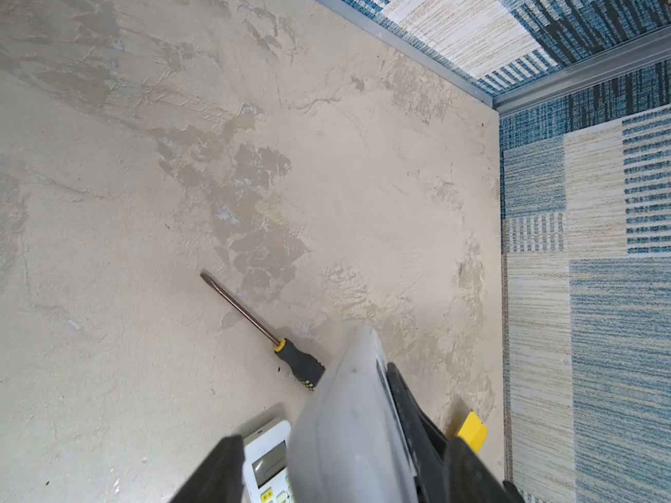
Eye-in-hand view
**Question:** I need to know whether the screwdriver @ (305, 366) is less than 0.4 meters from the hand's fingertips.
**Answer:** Yes

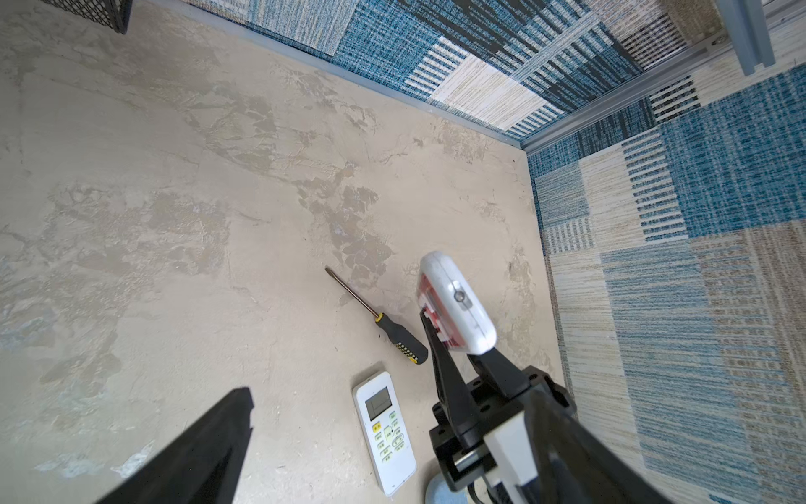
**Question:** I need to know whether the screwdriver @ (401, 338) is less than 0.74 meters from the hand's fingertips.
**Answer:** Yes

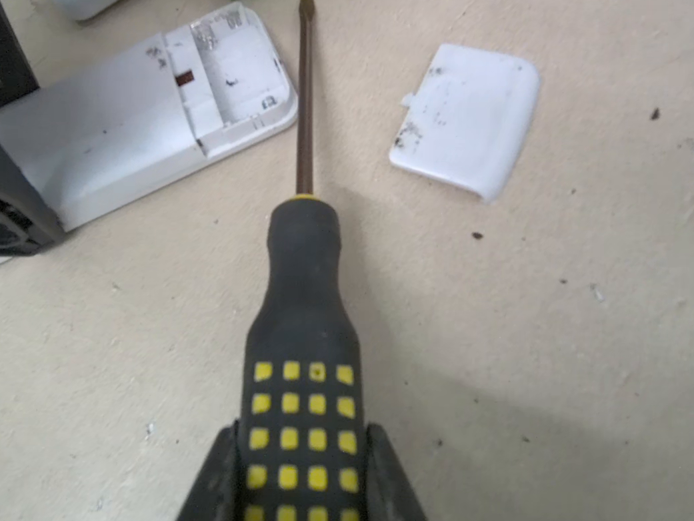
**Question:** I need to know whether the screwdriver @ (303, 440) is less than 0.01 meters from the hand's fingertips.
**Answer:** No

